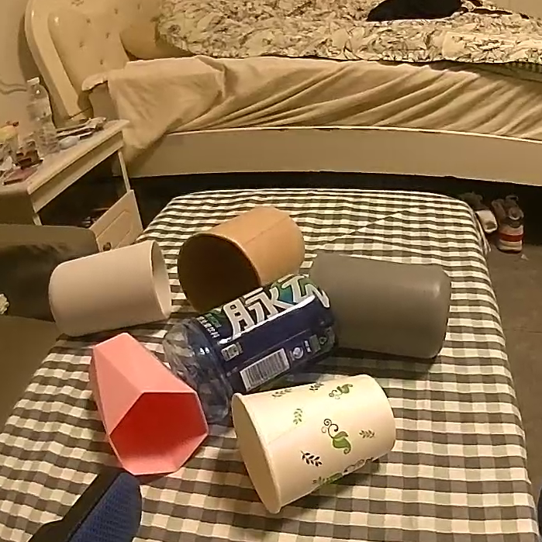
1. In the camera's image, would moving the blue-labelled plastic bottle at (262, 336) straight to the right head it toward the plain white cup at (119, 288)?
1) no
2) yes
1
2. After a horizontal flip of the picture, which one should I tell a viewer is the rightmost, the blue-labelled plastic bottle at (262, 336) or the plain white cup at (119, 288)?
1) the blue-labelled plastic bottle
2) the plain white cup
2
